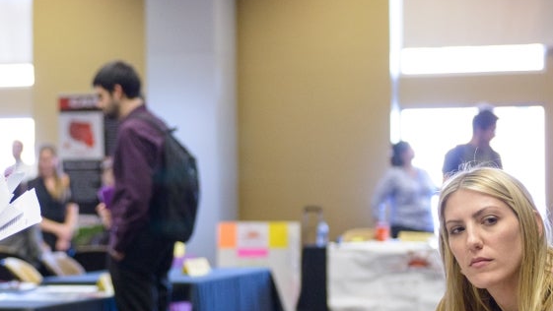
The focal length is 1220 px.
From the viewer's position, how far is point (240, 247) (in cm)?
1020

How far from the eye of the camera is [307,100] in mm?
11160

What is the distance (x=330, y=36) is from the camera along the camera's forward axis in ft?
36.5

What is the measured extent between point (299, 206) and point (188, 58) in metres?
1.72

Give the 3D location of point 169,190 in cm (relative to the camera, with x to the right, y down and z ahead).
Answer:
(-44, 14, 502)

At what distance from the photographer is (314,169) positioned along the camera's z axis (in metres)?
11.1

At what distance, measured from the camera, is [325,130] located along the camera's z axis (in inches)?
437

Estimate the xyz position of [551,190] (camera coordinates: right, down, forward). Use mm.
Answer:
(2421, 314, 10991)

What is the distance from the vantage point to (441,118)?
36.4ft

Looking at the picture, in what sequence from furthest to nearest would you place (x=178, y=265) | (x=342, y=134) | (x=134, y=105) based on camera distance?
(x=342, y=134) → (x=178, y=265) → (x=134, y=105)

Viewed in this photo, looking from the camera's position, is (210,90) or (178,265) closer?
(178,265)

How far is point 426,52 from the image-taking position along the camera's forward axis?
11.1 m

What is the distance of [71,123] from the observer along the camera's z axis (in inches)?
432

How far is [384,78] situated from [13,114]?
11.5 ft

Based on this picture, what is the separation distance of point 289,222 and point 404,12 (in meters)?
2.22

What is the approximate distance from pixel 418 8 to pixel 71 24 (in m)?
3.19

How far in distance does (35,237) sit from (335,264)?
2.74m

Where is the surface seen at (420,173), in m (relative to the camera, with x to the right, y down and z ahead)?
(1.16, 0.15, 10.03)

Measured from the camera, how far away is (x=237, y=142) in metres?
11.3

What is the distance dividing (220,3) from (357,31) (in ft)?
4.22

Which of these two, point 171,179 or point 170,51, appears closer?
point 171,179

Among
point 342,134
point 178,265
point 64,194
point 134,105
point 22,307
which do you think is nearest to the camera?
point 22,307

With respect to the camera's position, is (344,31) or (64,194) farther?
(344,31)
